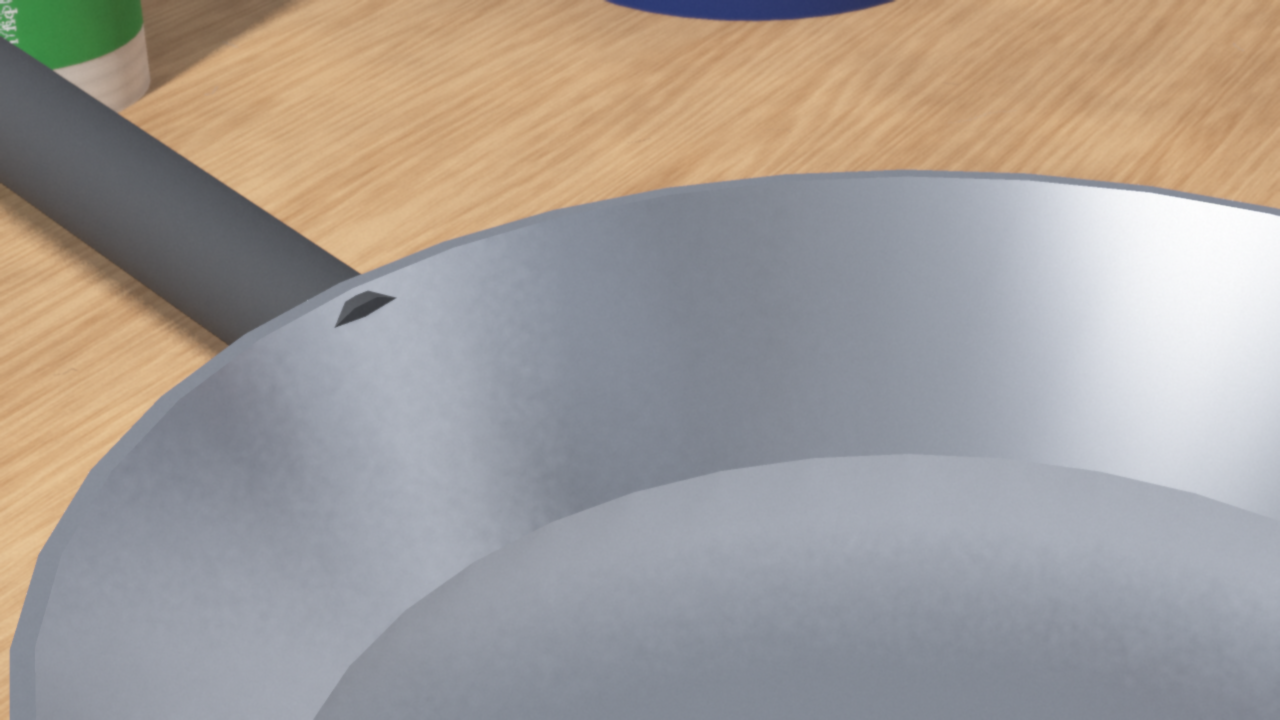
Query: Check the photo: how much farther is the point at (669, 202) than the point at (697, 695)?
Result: It's 5.4 cm deeper.
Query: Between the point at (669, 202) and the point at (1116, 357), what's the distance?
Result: Around 8.0 cm.
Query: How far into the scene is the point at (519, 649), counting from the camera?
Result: The point at (519, 649) sits about 34.7 cm away.
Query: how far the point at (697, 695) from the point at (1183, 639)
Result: It's about 7.4 cm.
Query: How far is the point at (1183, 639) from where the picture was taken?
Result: The point at (1183, 639) sits about 34.7 cm away.
